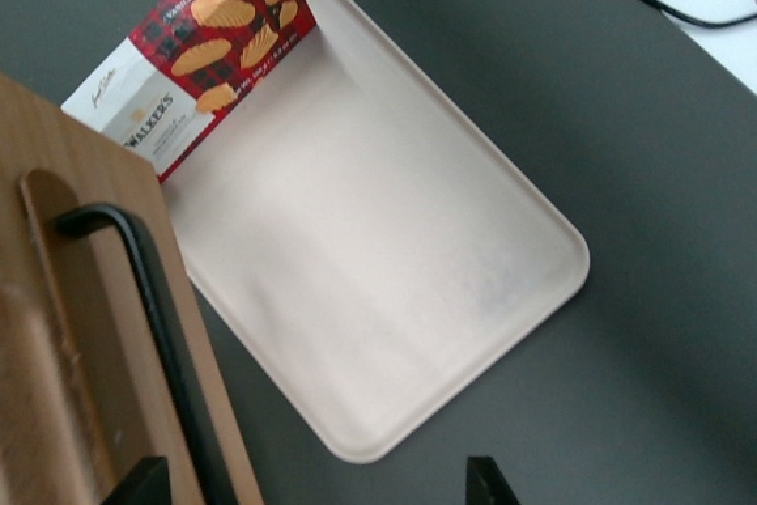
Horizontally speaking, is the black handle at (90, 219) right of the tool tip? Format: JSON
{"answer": false}
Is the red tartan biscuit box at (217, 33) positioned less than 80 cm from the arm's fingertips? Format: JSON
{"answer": true}
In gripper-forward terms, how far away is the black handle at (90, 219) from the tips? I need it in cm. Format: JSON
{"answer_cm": 4.2}
